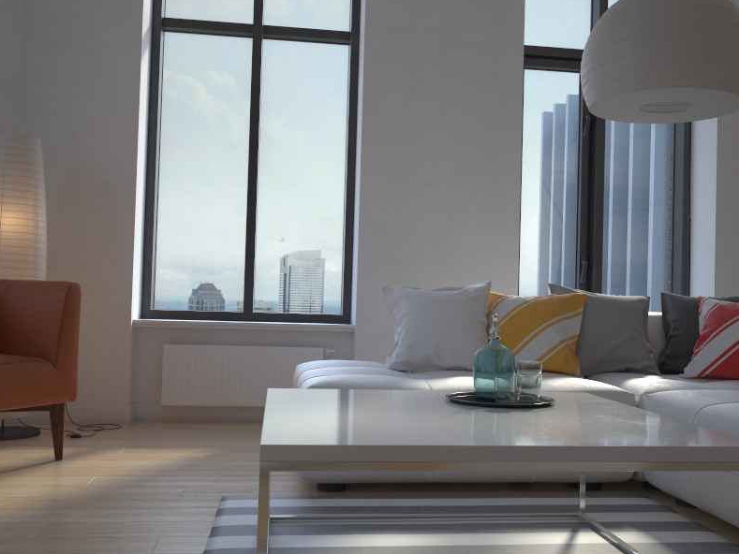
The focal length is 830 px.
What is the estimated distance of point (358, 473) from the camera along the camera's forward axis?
314 cm

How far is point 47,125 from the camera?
190 inches

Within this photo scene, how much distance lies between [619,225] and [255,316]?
255cm

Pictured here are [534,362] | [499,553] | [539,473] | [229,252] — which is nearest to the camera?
[499,553]

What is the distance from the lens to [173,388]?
193 inches

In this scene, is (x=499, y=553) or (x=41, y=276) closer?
(x=499, y=553)

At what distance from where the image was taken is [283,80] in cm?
546

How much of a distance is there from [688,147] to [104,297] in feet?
11.2

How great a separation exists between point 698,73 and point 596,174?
9.61 feet

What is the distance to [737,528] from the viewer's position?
2.79m

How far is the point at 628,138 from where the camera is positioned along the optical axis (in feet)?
18.7

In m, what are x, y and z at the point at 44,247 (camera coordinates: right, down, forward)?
(-1.69, -0.15, 4.40)

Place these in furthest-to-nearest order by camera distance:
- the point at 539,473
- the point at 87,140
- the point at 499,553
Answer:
the point at 87,140 > the point at 539,473 > the point at 499,553

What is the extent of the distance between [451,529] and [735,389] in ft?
4.87

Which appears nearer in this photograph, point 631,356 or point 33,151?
point 631,356

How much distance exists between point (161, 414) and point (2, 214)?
1.48 meters

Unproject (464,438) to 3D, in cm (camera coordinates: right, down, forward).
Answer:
(20, 35, 179)

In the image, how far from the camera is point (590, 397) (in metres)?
2.70

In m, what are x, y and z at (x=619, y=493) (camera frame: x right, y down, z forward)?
(1.00, 0.87, 3.29)

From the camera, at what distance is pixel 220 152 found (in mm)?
5396

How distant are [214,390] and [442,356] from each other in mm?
1703

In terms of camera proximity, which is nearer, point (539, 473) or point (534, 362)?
point (534, 362)

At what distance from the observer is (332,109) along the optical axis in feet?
18.0
